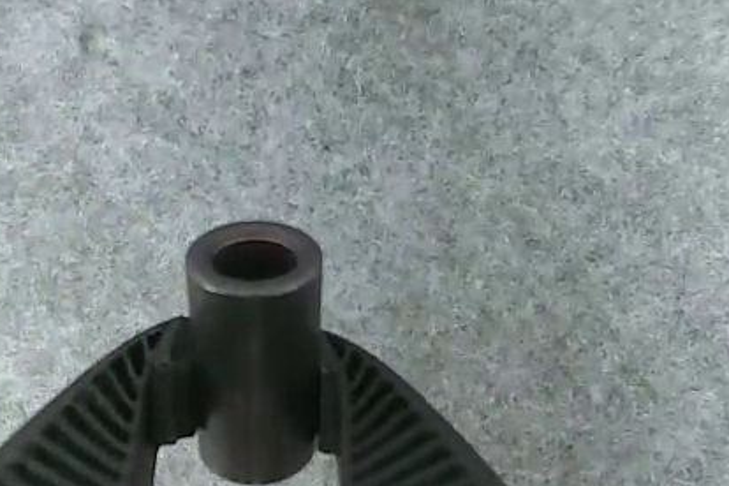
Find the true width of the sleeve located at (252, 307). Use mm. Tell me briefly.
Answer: From the image, the width of the sleeve located at (252, 307) is estimated at 19 millimetres.
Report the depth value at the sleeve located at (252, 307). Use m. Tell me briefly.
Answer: The sleeve located at (252, 307) has a depth from the camera of 0.110 metres.
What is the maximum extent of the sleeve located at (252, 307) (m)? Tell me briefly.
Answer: Tip to tip, the sleeve located at (252, 307) measures about 0.043 metres.
